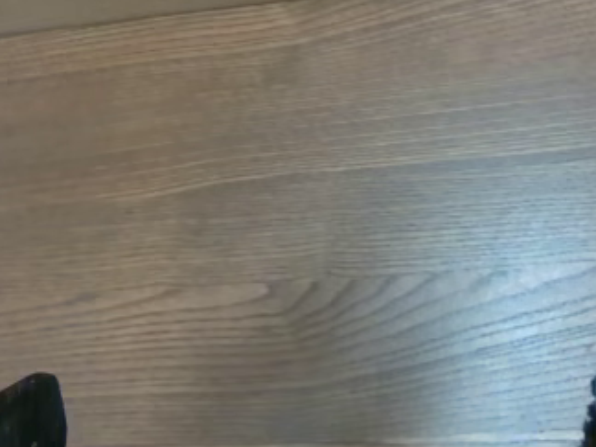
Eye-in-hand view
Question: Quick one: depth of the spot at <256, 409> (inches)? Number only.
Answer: 18.5

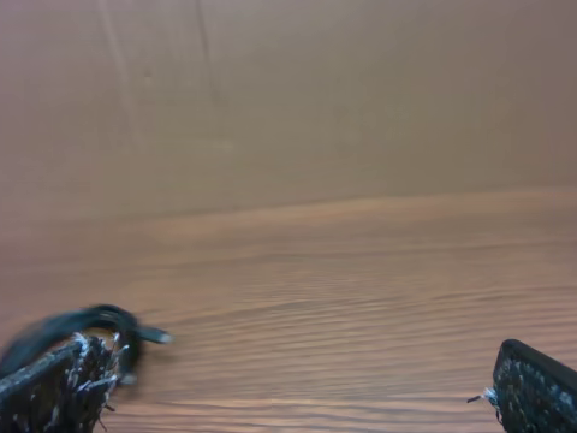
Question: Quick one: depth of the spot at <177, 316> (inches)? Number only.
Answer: 16.6

